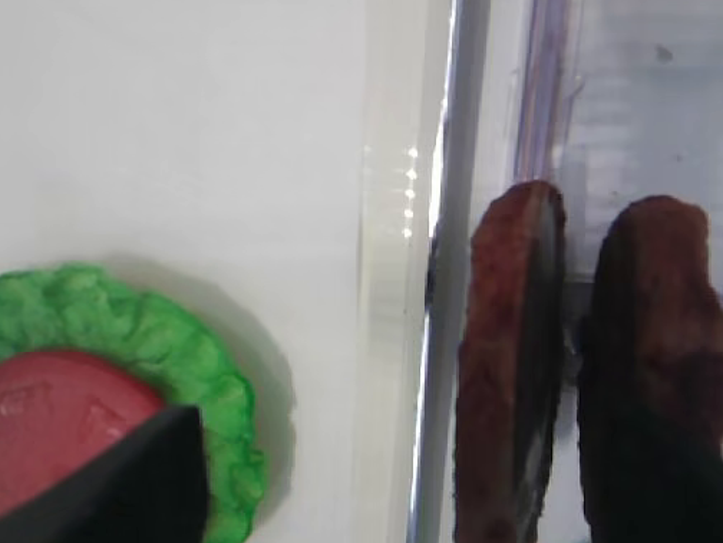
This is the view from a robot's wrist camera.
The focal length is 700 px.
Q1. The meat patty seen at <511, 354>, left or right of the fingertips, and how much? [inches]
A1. 0.8 inches to the right

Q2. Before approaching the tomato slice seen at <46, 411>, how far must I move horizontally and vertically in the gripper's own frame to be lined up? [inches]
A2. 4.2 inches to the left, 1.6 inches down

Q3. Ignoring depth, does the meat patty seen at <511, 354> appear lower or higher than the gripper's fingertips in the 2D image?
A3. higher

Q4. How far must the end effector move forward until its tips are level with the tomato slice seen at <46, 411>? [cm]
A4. approximately 8.3 centimeters

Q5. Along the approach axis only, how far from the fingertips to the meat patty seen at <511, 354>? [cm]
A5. approximately 1.8 centimeters

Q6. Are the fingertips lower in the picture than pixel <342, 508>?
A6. no

